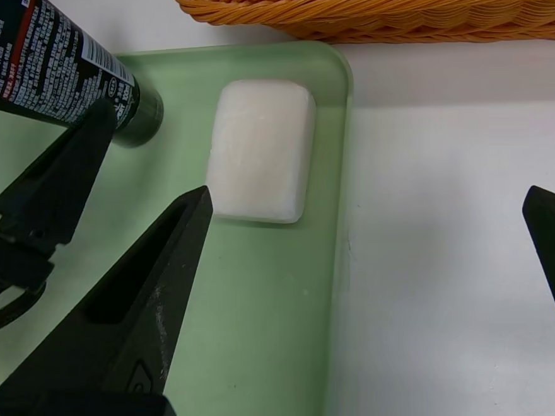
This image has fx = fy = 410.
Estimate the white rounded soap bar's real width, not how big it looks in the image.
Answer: Around 60 mm
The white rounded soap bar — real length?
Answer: Around 86 mm
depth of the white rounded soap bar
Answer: Around 239 mm
